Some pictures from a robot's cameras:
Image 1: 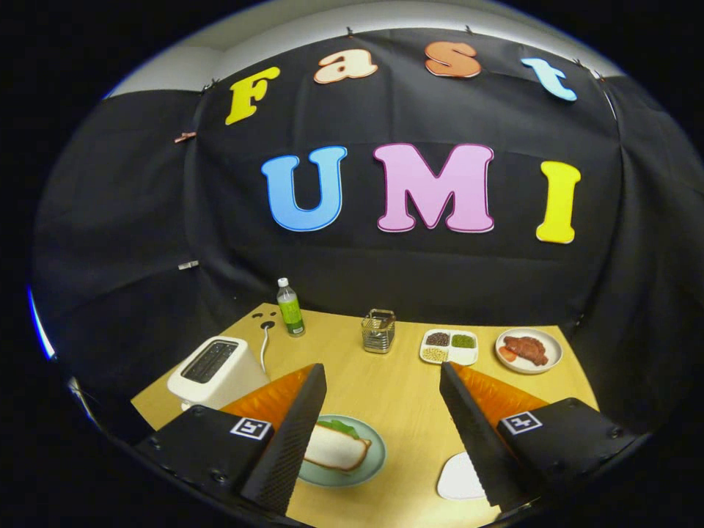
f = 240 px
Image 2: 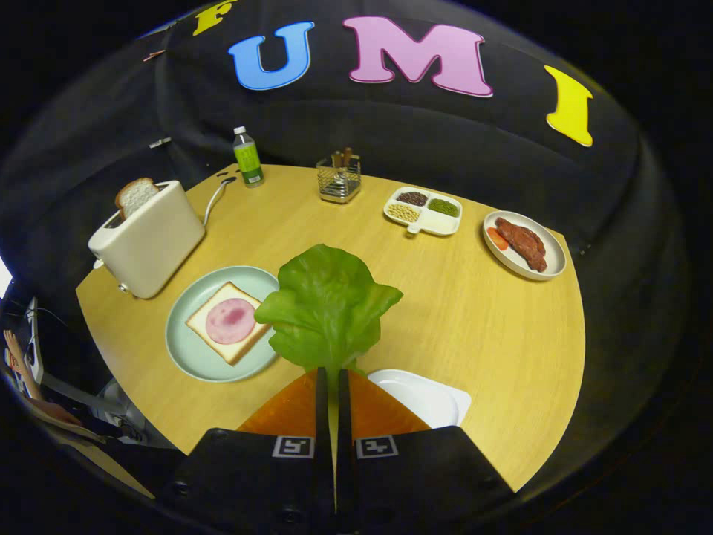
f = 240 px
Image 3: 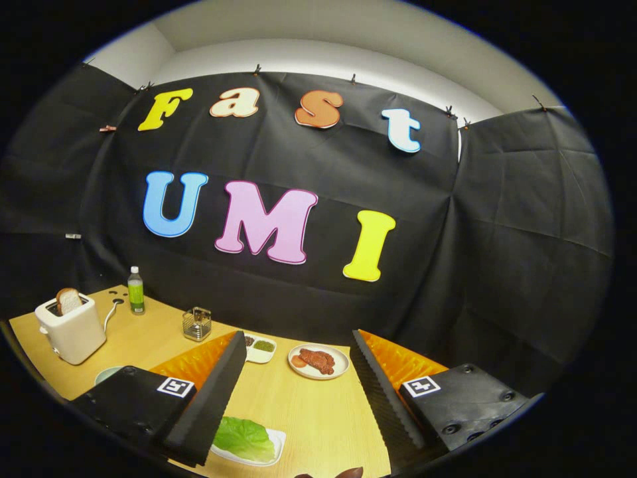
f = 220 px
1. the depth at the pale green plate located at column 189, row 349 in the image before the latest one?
The pale green plate located at column 189, row 349 in the image before the latest one has a depth from the camera of 0.269 meters.
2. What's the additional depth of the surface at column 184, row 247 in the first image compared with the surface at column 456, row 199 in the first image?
The distance from the camera to the surface at column 184, row 247 in the first image exceeds that to the surface at column 456, row 199 in the first image by 0.346 meters.
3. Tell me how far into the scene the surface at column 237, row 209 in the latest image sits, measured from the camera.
The camera sees the surface at column 237, row 209 in the latest image at a depth of 0.775 meters.
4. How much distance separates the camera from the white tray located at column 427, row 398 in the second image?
In camera coordinates, the white tray located at column 427, row 398 in the second image has a depth of 0.232 meters.
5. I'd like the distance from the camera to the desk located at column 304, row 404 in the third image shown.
The z-distance from the camera to the desk located at column 304, row 404 in the third image shown is 0.386 meters.
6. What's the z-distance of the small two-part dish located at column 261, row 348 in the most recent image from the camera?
The small two-part dish located at column 261, row 348 in the most recent image is at a depth of 0.612 meters.
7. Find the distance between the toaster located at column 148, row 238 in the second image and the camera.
The toaster located at column 148, row 238 in the second image sits 0.306 meters from the camera.
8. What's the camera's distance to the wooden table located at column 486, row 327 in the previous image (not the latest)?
The picture puts the wooden table located at column 486, row 327 in the previous image (not the latest) at a depth of 0.312 meters.
